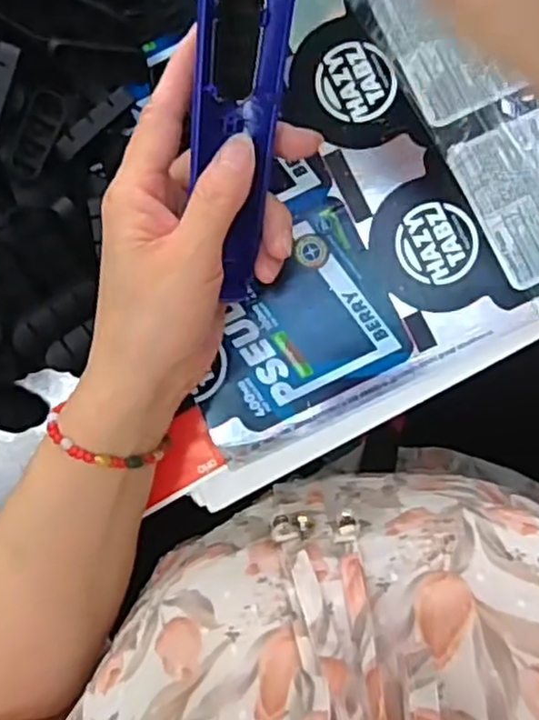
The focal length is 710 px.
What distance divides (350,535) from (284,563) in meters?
0.029

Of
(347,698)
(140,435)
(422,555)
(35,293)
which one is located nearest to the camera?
(347,698)

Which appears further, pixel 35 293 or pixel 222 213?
pixel 35 293

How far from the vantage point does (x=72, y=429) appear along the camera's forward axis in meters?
0.312

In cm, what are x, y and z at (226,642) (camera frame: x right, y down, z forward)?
(-1.5, 10.2, 27.0)

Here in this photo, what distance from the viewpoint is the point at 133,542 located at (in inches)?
14.27

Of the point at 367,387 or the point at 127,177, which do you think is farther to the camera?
the point at 367,387

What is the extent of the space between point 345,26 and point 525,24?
0.156m

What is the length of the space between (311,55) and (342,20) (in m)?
0.025

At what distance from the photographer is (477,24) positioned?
23.9 cm

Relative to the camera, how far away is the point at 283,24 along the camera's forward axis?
0.288 meters

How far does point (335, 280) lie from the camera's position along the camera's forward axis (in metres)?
0.371

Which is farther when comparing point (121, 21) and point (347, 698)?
point (121, 21)

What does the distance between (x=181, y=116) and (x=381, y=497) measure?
0.198 m

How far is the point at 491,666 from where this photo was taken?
0.226m

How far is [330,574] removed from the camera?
28.3 centimetres

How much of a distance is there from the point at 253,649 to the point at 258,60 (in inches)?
9.29

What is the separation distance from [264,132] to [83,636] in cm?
25.0

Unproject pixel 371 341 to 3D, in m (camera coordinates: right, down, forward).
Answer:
(0.054, -0.011, 0.368)

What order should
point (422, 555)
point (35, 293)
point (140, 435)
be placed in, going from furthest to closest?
point (35, 293) > point (140, 435) > point (422, 555)

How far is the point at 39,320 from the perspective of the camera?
34.6 centimetres

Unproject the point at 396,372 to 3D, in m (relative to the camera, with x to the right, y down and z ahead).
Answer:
(0.067, 0.005, 0.369)

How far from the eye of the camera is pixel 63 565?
33.2cm
